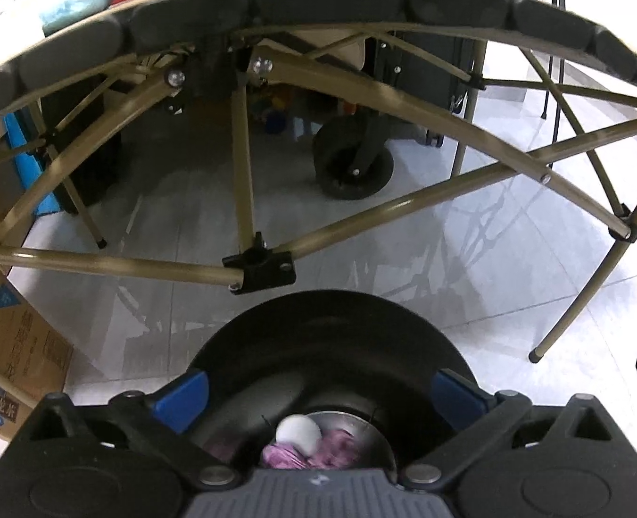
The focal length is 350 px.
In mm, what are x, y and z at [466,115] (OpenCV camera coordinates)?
(293, -293, 624)

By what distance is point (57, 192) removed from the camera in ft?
2.46

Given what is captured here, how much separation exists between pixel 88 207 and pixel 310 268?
0.67 m

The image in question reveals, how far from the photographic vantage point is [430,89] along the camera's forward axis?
77.3 centimetres

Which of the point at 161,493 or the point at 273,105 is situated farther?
the point at 273,105

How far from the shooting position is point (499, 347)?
53.2cm

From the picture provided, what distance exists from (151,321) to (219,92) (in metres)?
0.55

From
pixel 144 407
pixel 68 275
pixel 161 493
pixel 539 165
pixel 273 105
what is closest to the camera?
pixel 161 493

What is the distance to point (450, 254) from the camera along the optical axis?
67.4cm

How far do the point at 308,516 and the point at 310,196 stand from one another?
0.77m

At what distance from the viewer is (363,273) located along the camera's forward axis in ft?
2.12

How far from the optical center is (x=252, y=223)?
26.5 centimetres

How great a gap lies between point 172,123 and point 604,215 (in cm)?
124.9

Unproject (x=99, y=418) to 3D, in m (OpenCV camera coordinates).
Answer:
(-0.060, 0.042, 0.075)

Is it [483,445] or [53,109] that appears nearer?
[483,445]

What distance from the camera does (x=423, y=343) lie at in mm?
258

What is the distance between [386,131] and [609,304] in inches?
24.24

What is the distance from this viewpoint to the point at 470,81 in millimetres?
550

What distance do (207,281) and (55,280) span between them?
0.69 meters

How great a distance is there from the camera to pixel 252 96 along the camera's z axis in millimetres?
1063

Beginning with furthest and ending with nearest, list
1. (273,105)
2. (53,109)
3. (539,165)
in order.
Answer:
1. (273,105)
2. (53,109)
3. (539,165)

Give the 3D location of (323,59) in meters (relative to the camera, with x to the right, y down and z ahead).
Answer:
(0.009, -0.378, 0.590)

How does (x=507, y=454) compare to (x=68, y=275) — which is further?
(x=68, y=275)
